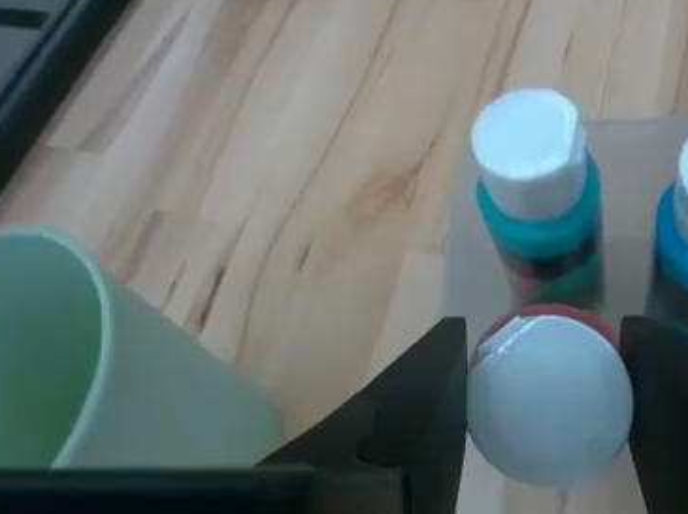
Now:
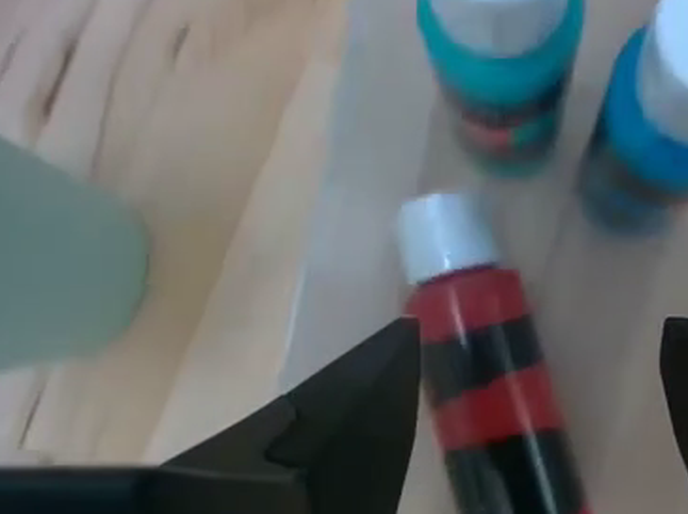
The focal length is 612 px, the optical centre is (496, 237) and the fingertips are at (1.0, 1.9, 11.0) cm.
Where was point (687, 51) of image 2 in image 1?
out of view
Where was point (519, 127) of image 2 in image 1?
[567, 275]
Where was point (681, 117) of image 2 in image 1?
out of view
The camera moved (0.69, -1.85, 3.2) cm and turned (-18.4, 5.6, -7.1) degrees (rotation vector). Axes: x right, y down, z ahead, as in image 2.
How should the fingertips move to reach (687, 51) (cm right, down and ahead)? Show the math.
Same point in image 1: out of view, so can't triangulate
Depth ~ 9.3 cm
Right of the camera = (x - centre x) * depth / focal length = (687 - 496) * 9.3 / 612 = 2.9 cm
Down from the camera = (y - centre y) * depth / focal length = (51 - 237) * 9.3 / 612 = -2.8 cm
From the fingertips = (right, down, depth) - fingertips = (2.9, -2.8, 9.3) - (1.0, 1.9, 11.0) = (1.9, -4.7, -1.7) cm
If I closed now, would that point be between the fingertips? no
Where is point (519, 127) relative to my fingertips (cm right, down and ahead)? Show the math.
Same point in image 1: (567, 275)
Lens distortion: small
Corrected for the turn = (567, 275) rotated by (18.4, -5.6, 7.1) degrees = (515, 81)
Parallax in y = 81 - 127 = -46 px
Pixels from centre = 81 - 237 = -156 px
Depth = (focal length * move down - pixels from centre * move ahead) / parallax = (612 * (-1.85) - (-156) * 3.2) / (-46) = (-1132.2 - (-499.2)) / (-46) = -633 / (-46) = 13.8 cm
Right of the camera = (x - centre x) * depth / focal length = (519 - 496) * 13.8 / 612 = 0.5 cm
Down from the camera = (y - centre y) * depth / focal length = (127 - 237) * 13.8 / 612 = -2.5 cm
From the fingertips = (right, down, depth) - fingertips = (0.5, -2.5, 13.8) - (1.0, 1.9, 11.0) = (-0.5, -4.4, 2.8) cm
If I closed now, would that point be between the fingertips? no
